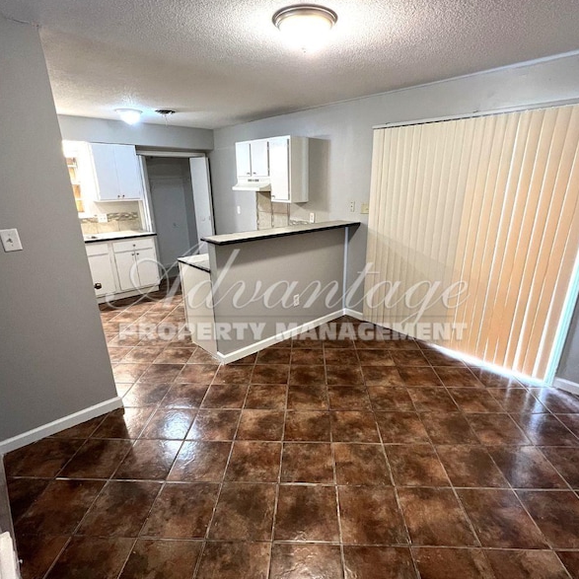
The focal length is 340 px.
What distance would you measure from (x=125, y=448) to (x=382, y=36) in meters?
2.82

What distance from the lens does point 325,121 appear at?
369cm

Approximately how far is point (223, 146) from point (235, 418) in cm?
430

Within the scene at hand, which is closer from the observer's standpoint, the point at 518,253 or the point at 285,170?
the point at 518,253

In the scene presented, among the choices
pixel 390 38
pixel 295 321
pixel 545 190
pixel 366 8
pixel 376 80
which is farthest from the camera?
pixel 295 321

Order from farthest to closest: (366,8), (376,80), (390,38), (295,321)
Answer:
(295,321) > (376,80) > (390,38) > (366,8)

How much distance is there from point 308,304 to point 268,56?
222 cm

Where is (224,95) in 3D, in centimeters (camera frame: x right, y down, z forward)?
(-60, -179, 319)

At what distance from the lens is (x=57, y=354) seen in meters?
2.14

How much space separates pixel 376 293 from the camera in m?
3.67

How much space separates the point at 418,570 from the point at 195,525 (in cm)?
100

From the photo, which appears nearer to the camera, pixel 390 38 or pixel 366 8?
pixel 366 8

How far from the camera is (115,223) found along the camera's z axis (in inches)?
195

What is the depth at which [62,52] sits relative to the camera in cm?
213

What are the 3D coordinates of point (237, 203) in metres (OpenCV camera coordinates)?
(-0.80, -1.32, 5.32)

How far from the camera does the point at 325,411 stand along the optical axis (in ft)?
7.86

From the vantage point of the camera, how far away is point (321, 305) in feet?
12.5

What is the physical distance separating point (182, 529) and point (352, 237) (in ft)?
9.81

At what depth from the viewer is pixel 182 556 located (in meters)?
1.47

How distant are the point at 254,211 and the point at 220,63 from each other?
2.68 meters

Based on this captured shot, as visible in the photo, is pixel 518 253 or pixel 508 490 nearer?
pixel 508 490

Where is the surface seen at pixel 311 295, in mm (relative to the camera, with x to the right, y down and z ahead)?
(237, 67, 3661)

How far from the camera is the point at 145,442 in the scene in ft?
7.04
